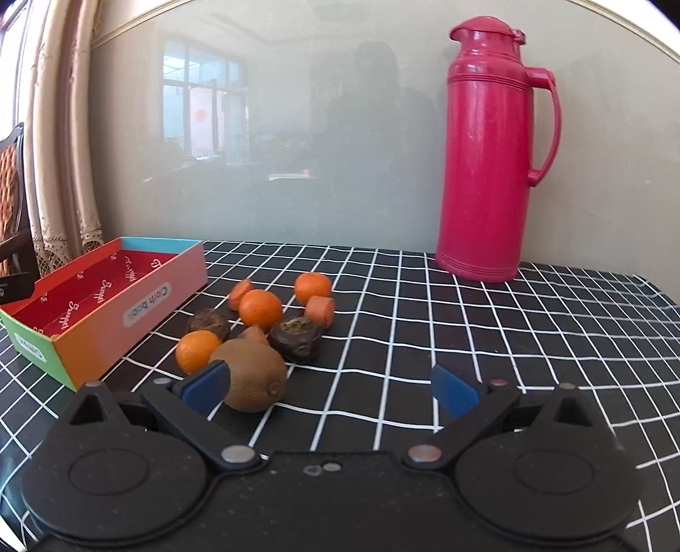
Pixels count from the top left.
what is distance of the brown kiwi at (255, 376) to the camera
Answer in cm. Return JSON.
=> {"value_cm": 19.1}
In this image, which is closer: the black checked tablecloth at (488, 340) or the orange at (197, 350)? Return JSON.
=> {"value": "orange"}
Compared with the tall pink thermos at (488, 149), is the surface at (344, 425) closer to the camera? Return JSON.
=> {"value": true}
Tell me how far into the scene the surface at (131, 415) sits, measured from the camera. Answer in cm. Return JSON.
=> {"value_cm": 7.3}
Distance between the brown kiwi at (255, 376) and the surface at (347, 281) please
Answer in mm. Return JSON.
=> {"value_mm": 232}
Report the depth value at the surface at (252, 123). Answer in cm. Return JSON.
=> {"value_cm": 50.1}
